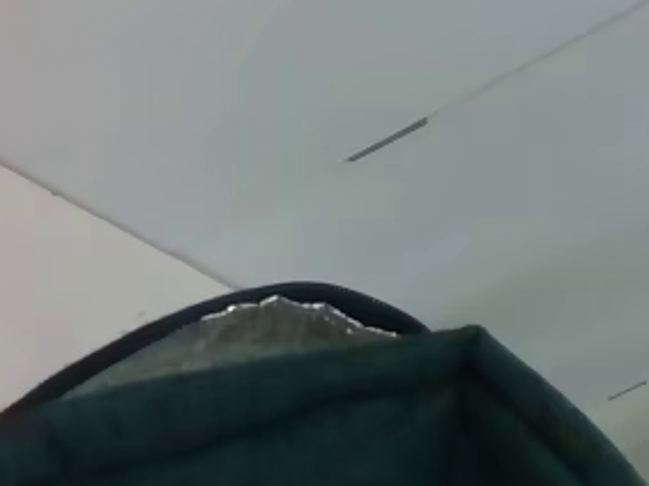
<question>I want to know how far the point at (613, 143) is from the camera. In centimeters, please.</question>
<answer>75.5 centimeters.</answer>
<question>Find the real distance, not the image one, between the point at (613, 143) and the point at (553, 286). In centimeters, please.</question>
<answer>Just about 20.6 centimeters.</answer>
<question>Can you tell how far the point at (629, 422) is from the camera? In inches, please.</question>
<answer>The camera is 55.6 inches from the point at (629, 422).</answer>
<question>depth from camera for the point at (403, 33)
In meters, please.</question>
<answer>Close to 0.585 meters.</answer>
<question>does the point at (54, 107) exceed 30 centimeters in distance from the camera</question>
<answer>Yes.</answer>
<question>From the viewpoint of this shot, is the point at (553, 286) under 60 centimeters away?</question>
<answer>No.</answer>
